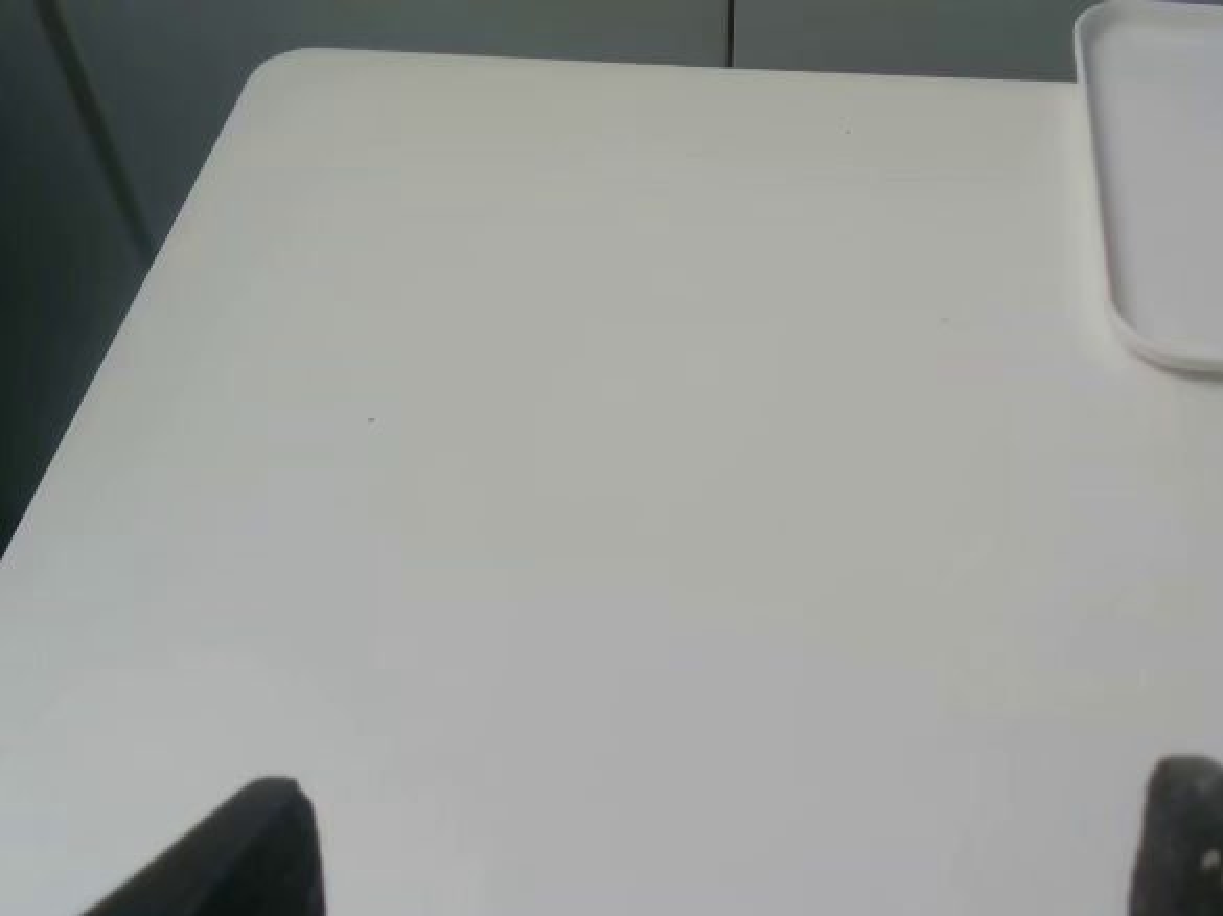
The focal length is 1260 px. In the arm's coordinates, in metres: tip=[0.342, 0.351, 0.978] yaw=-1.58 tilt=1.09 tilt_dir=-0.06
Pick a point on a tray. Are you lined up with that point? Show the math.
Tray: at (1213, 189)
Where the gripper would land if lowered straight down: below the picture
Error right in the picture ≈ 0.214 m
Error up in the picture ≈ 0.339 m
Picture right, in the arm's axes = (cos(yaw), sin(yaw)) = (cos(-1.58), sin(-1.58)) = (-0.009, -1.000)
Picture up, in the arm's axes = (-sin(yaw), cos(yaw)) = (1.000, -0.009)
Move = error right × picture right + error up × picture up = 0.214 × (-0.009, -1.000) + 0.339 × (1.000, -0.009) = (0.337, -0.217) m
Target = tip + move = (0.342, 0.351) + (0.337, -0.217) = (0.679, 0.134) m
Length of the move = √(0.337² + (-0.217)²) = 0.401 m
Lined up (within 0.02 m)? 0.401 ≥ 0.02, so no
